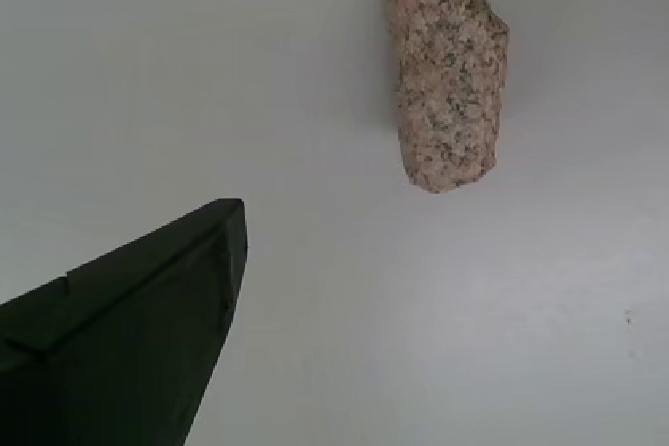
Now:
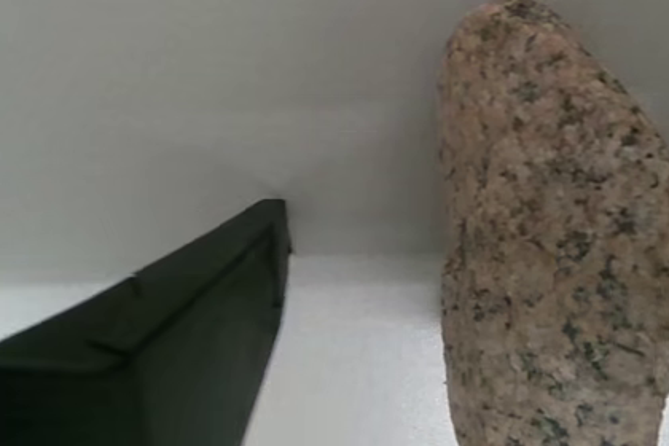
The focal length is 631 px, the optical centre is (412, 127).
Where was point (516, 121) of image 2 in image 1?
[420, 4]
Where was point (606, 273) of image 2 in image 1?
[462, 70]
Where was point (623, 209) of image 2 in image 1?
[468, 39]
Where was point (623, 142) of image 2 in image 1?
[466, 7]
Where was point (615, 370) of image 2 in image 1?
[469, 113]
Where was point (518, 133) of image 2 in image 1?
[421, 10]
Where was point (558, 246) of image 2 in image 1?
[442, 61]
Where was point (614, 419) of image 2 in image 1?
[469, 135]
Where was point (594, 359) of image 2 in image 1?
[460, 110]
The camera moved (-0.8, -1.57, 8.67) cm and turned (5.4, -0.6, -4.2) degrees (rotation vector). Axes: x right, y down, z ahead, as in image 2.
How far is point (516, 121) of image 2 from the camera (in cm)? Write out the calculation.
In image 1: (420, 4)
Lens distortion: small
Without the rotation = (420, 4) rotated by (-5.4, 0.6, 4.2) degrees = (433, 66)
Disparity in x = 433 - 516 = -83 px
Pixels from centre = 433 - 412 = 21 px
Depth = (focal length * move right - pixels from centre * move ahead) / disparity = (631 * (-0.8) - 21 * 8.67) / (-83) = (-504.8 - 182.07) / (-83) = -686.87 / (-83) = 8.3 cm
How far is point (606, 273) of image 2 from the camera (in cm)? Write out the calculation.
In image 1: (462, 70)
Lens distortion: small
Without the rotation = (462, 70) rotated by (-5.4, 0.6, 4.2) degrees = (470, 134)
Disparity in y = 134 - 273 = -139 px
Pixels from centre = 134 - 127 = 7 px
Depth = (focal length * move down - pixels from centre * move ahead) / disparity = (631 * (-1.57) - 7 * 8.67) / (-139) = (-990.67 - 60.69) / (-139) = -1051.36 / (-139) = 7.6 cm
